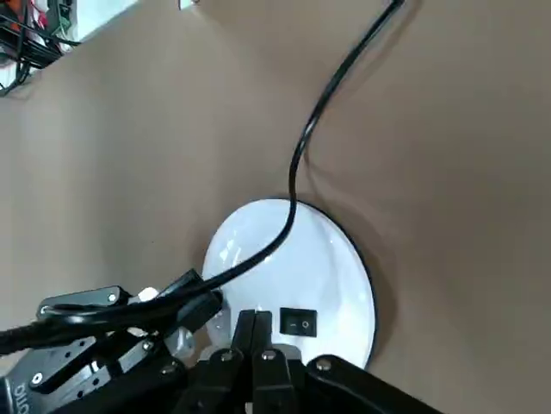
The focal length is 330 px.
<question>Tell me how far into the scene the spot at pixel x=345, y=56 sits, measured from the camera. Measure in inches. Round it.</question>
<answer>Roughly 8 inches</answer>
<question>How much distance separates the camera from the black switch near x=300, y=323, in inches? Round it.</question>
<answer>Roughly 8 inches</answer>
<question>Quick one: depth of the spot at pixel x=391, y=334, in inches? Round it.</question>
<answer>Roughly 8 inches</answer>
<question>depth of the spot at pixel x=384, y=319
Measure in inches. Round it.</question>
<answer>Roughly 8 inches</answer>
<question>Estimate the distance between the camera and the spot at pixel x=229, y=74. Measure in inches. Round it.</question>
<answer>Roughly 10 inches</answer>
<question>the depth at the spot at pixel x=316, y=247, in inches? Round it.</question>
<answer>Roughly 8 inches</answer>
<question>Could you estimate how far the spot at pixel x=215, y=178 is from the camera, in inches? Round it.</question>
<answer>Roughly 10 inches</answer>
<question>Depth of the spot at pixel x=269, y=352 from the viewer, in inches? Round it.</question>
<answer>Roughly 4 inches</answer>
